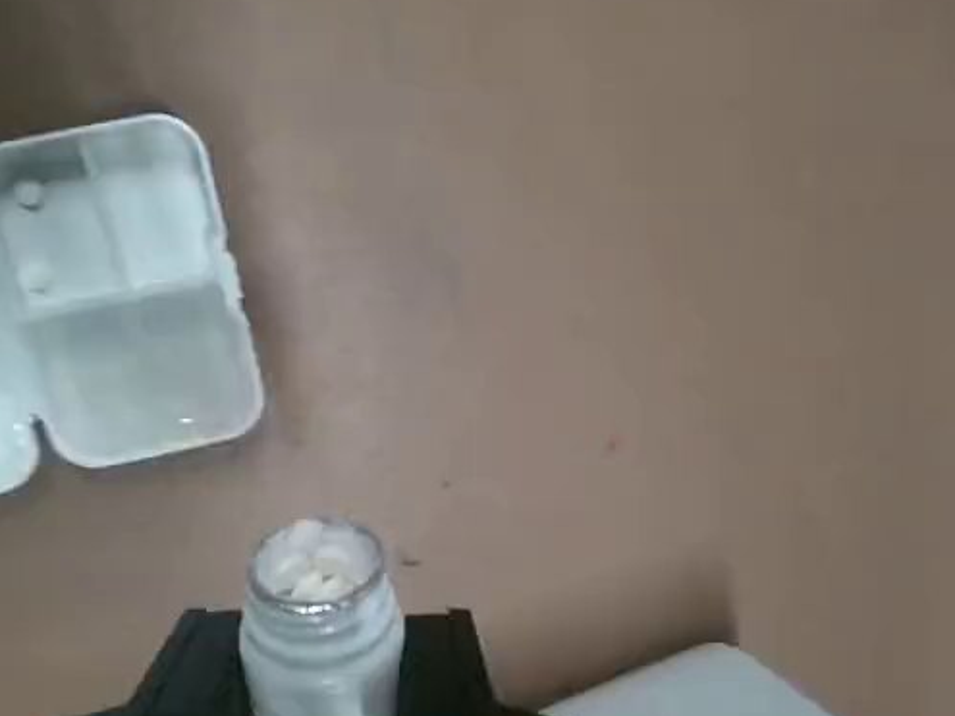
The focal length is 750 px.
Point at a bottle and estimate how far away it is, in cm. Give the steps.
Position in the image: (323, 620)
Opposite edges: (244, 668), (398, 668)
Apparent span = 398 − 244 = 154 px
Physical span ≈ 2.5 cm
Distance from the camera = focal length × physical span / apparent span = 750 × 2.5 / 154 = 12.2 cm
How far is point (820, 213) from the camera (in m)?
0.326
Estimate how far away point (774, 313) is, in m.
0.335
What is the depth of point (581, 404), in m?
0.322
